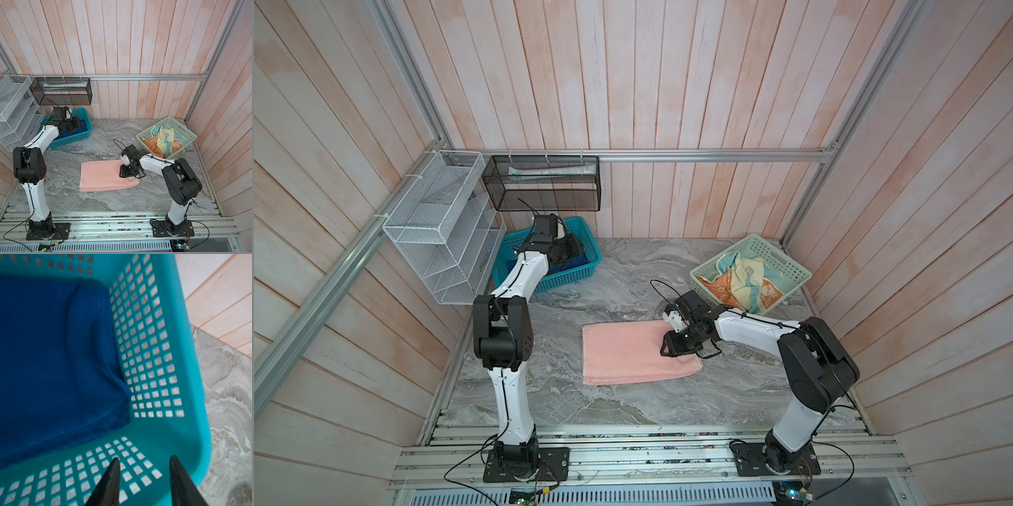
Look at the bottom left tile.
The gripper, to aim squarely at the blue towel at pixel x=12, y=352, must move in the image up.
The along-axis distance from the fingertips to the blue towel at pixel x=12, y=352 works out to 8.1 cm.
